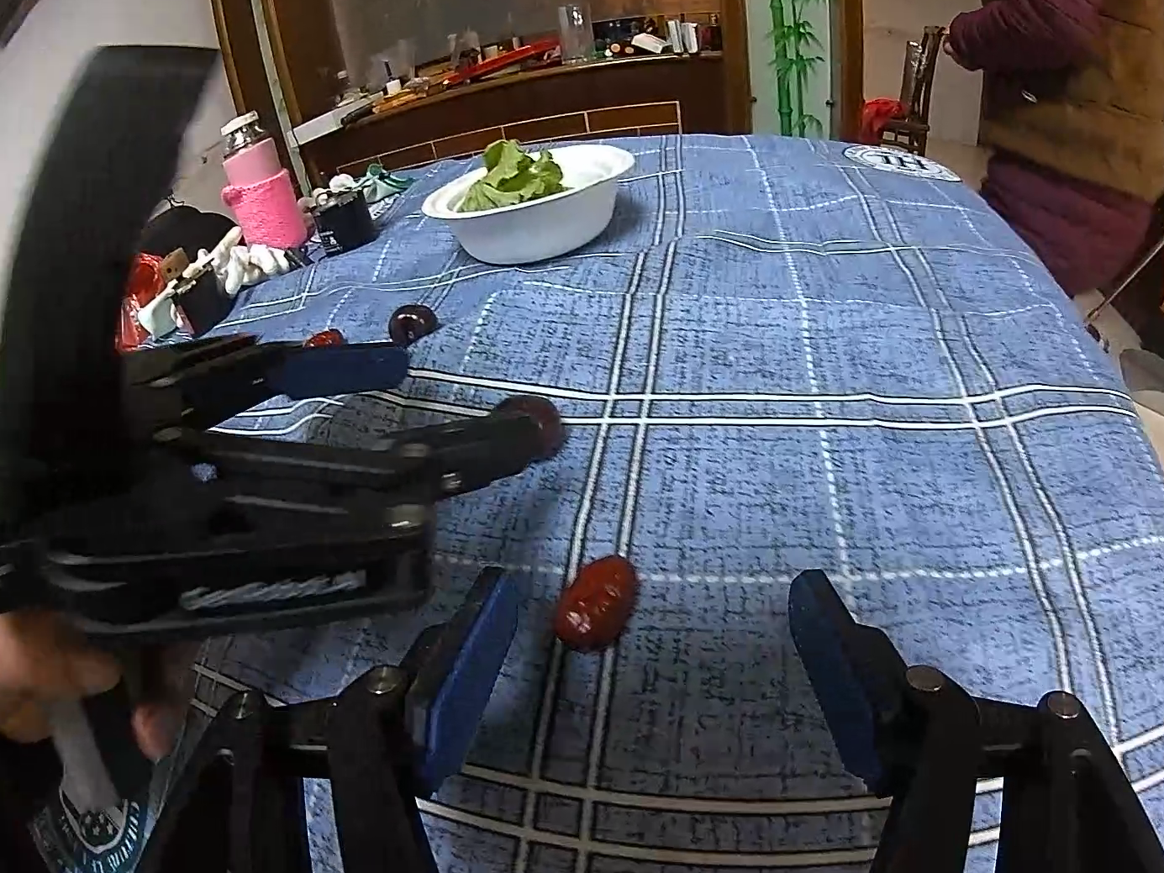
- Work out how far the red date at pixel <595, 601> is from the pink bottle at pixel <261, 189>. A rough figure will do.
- About 58 cm.
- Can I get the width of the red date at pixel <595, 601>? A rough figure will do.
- About 2 cm.
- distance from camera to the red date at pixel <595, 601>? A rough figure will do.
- About 14 cm.
